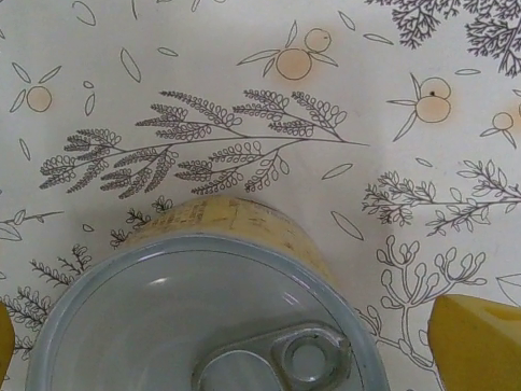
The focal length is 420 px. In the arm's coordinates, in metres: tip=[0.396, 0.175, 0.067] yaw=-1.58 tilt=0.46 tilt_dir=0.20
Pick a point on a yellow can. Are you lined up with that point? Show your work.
Yellow can: pixel (213, 322)
Spot straight below the gripper: (221, 320)
Gap right in the image ≈ 0.000 m
Gap up in the image ≈ 0.003 m
Image right, in the arm's axes = (cos(yaw), sin(yaw)) = (cos(-1.58), sin(-1.58)) = (-0.009, -1.000)
Image up, in the arm's axes = (-sin(yaw), cos(yaw)) = (1.000, -0.009)
Move = gap right * image right + gap up * image up = 0.000 * (-0.009, -1.000) + 0.003 * (1.000, -0.009) = (0.003, 0.000) m
New position = tip + move = (0.396, 0.175) + (0.003, 0.000) = (0.399, 0.175) m
Distance to move = sqrt(0.003^2 + 0.000^2) = 0.003 m
Lined up (within 0.02 m)? 0.003 < 0.02, so yes
